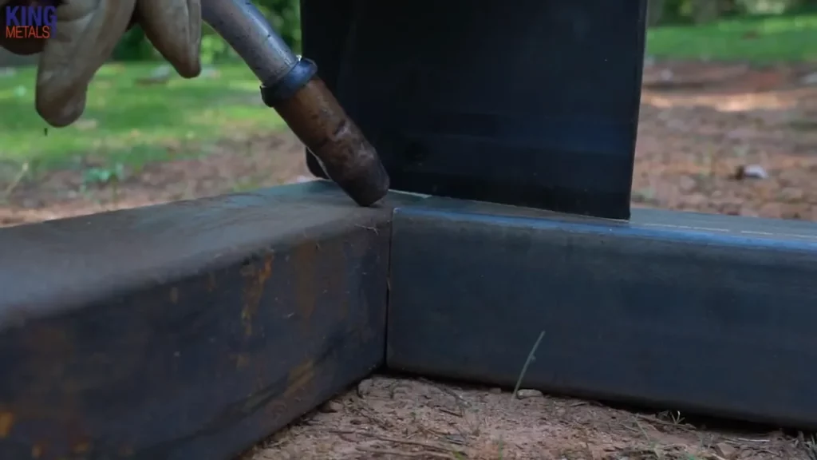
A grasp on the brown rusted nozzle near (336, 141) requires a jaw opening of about 2.2 centimeters.
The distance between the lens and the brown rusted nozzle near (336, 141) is 57.9 centimeters.
